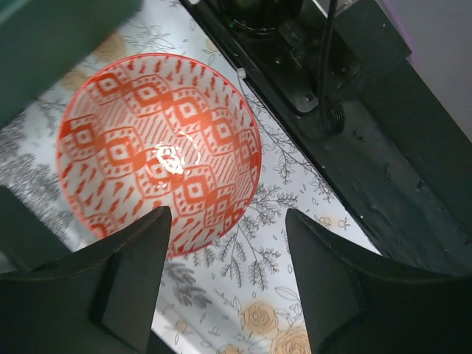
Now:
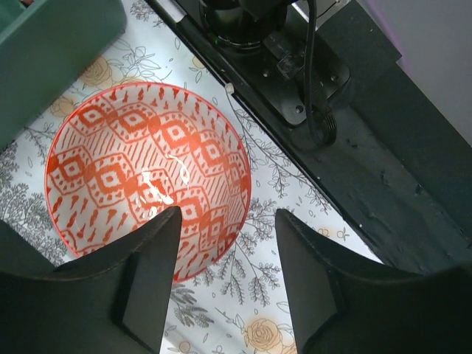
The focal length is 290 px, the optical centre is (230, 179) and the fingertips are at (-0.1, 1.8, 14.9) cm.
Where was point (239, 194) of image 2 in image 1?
[248, 171]
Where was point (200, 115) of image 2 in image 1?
[215, 91]
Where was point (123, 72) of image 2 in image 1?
[137, 50]
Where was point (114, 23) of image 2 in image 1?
[130, 0]
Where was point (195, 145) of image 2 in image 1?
[206, 124]
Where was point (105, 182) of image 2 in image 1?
[114, 155]
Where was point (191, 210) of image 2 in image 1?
[197, 188]
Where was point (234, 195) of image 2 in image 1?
[242, 173]
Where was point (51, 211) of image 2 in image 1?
[61, 176]
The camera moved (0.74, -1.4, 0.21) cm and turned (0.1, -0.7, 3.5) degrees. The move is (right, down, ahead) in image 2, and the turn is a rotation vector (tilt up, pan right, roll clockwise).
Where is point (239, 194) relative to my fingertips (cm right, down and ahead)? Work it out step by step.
Same point in image 1: (248, 171)
Lens distortion: small
With the camera's turn undone = (248, 171) rotated by (-0.1, 0.7, -3.5) degrees = (251, 170)
Shift in y = 170 - 194 = -24 px
Pixels from centre = 170 - 179 = -9 px
Depth = (focal length × move down - pixels from centre × move ahead) / shift = (290 × (-1.4) - (-9) × 0.21) / (-24) = (-406 - (-1.89)) / (-24) = -404.11 / (-24) = 16.8 cm
Right of the camera = (x - centre x) × depth / focal length = (239 - 230) × 16.8 / 290 = 0.5 cm
Down from the camera = (y - centre y) × depth / focal length = (194 - 179) × 16.8 / 290 = 0.9 cm
From the fingertips = (right, down, depth) - fingertips = (0.5, 0.9, 16.8) - (-0.1, 1.8, 14.9) = (0.6, -0.9, 1.9) cm
Between the fingers? no
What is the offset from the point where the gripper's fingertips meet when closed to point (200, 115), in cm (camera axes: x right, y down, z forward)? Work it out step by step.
Same point in image 1: (215, 91)
Lens distortion: small
With the camera's turn undone = (215, 91) rotated by (-0.1, 0.7, -3.5) degrees = (213, 93)
Shift in y = 93 - 115 = -22 px
Pixels from centre = 93 - 179 = -86 px
Depth = (focal length × move down - pixels from centre × move ahead) / shift = (290 × (-1.4) - (-86) × 0.21) / (-22) = (-406 - (-18.06)) / (-22) = -387.94 / (-22) = 17.6 cm
Right of the camera = (x - centre x) × depth / focal length = (200 - 230) × 17.6 / 290 = -1.8 cm
Down from the camera = (y - centre y) × depth / focal length = (115 - 179) × 17.6 / 290 = -3.9 cm
From the fingertips = (right, down, depth) - fingertips = (-1.8, -3.9, 17.6) - (-0.1, 1.8, 14.9) = (-1.7, -5.7, 2.7) cm
Between the fingers? no
